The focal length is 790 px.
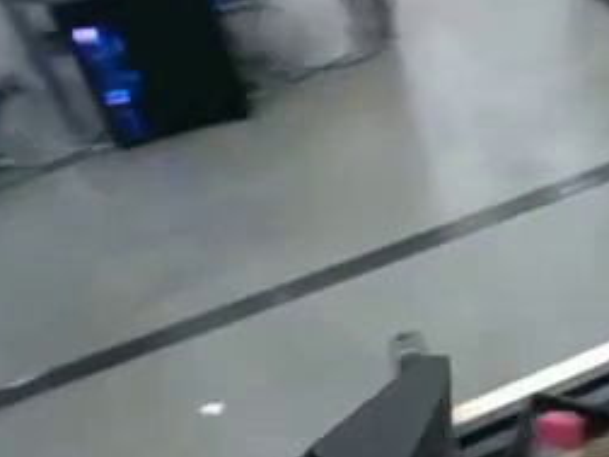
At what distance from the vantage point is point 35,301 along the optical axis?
2.243 metres

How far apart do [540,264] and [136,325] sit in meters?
0.984

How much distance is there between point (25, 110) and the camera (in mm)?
3136

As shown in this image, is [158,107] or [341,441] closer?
[341,441]

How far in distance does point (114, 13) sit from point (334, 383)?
1504mm

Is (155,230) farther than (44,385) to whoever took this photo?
Yes

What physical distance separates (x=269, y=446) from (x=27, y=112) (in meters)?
1.971

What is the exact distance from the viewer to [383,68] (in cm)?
284.7

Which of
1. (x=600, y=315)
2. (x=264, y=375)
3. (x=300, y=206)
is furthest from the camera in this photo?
(x=300, y=206)

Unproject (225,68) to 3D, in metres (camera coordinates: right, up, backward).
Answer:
(-0.239, 0.520, -2.701)

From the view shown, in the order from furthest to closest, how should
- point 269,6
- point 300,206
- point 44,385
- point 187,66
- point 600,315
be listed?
point 269,6
point 187,66
point 300,206
point 44,385
point 600,315

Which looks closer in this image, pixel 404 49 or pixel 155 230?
pixel 155 230

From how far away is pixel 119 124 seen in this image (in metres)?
2.819

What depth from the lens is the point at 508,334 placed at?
1607 millimetres

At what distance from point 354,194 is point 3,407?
3.249ft

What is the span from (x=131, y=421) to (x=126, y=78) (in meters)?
1.337

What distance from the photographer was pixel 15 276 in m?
2.374

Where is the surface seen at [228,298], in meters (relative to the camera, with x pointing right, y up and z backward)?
(-0.175, -0.173, -2.004)

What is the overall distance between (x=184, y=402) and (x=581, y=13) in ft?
6.563

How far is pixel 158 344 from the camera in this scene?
6.356 feet

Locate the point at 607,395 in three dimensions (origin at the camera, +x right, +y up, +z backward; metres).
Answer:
(0.127, -0.071, -0.311)

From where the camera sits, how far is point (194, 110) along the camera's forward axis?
2784 millimetres

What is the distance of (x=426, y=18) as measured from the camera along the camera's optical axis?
3115mm
